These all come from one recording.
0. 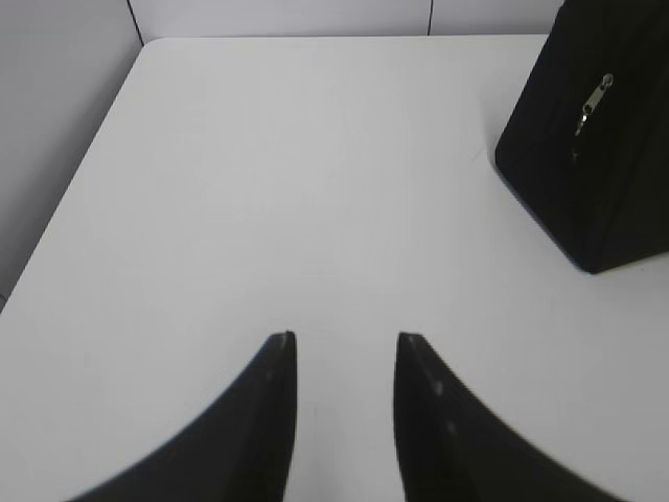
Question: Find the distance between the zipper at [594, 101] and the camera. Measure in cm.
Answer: 36.1 centimetres.

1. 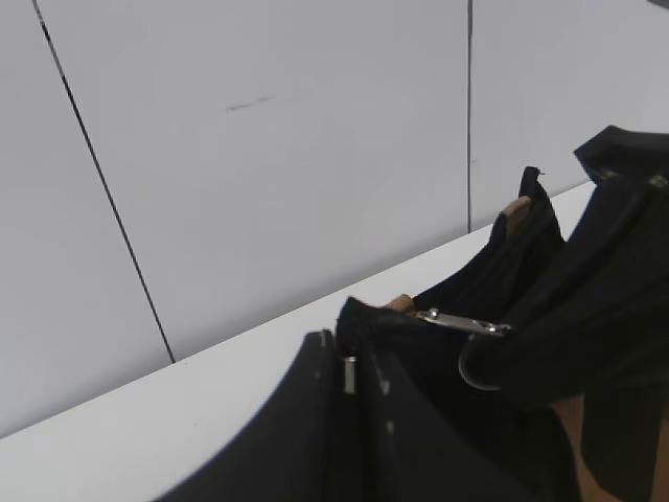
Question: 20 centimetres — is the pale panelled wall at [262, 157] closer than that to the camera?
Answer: No.

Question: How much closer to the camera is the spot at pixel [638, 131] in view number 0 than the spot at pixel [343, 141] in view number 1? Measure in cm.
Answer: 18.2 centimetres.

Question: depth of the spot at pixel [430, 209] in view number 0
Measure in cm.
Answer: 46.8 centimetres.

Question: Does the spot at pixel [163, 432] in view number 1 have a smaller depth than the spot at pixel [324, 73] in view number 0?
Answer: Yes.

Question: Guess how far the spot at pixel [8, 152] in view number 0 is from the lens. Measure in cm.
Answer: 45.9 centimetres.

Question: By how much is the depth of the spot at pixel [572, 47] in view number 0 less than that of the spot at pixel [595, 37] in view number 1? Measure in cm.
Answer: 23.9 centimetres.

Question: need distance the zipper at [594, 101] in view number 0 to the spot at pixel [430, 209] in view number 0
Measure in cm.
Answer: 15.8 centimetres.

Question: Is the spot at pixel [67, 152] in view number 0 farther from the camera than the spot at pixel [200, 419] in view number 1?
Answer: Yes.

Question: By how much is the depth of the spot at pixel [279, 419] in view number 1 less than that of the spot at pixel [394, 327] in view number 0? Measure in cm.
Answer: 30.7 centimetres.

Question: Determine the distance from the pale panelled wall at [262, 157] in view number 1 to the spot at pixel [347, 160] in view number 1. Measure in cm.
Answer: 9.3 centimetres.

